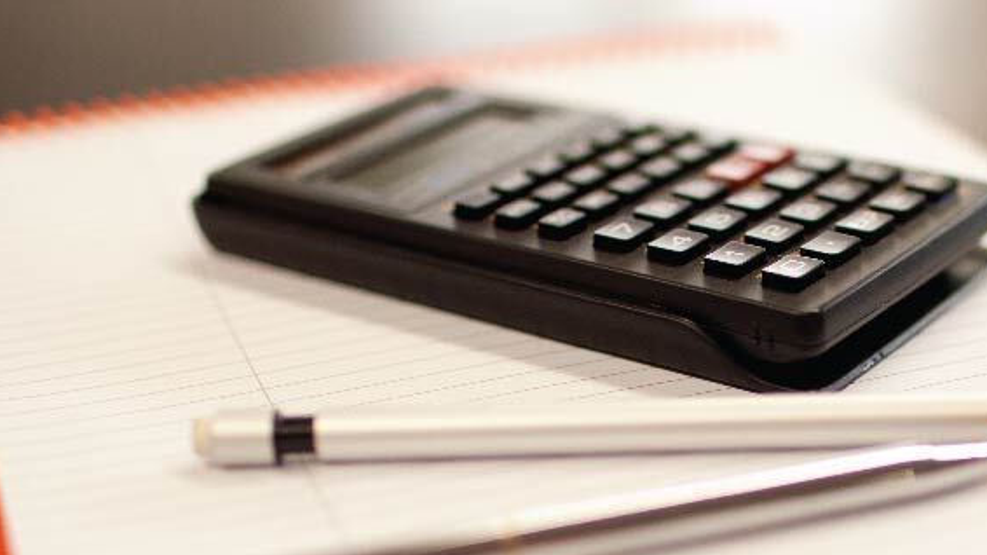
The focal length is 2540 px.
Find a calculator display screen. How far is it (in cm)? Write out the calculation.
Location: (443, 157)
Endpoints: (339, 182), (530, 124)
Size in the image = √((530 − 339)² + (182 − 124)²) = 200 px
Actual size ≈ 3.4 cm
Depth = focal length × actual size / size in the image = 2540 × 3.4 / 200 = 43.2 cm
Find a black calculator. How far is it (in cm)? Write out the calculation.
Location: (614, 232)
Endpoints: (206, 182), (979, 271)
Size in the image = √((979 − 206)² + (271 − 182)²) = 778 px
Actual size ≈ 12.2 cm
Depth = focal length × actual size / size in the image = 2540 × 12.2 / 778 = 39.8 cm
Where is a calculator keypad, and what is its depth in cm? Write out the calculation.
Location: (707, 206)
Endpoints: (456, 201), (946, 198)
Size in the image = √((946 − 456)² + (201 − 198)²) = 490 px
Actual size ≈ 7.7 cm
Depth = focal length × actual size / size in the image = 2540 × 7.7 / 490 = 39.9 cm
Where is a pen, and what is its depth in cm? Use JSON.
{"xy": [668, 428], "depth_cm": 34.6}
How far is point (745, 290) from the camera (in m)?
0.367
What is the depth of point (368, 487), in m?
0.346
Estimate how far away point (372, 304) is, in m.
0.410
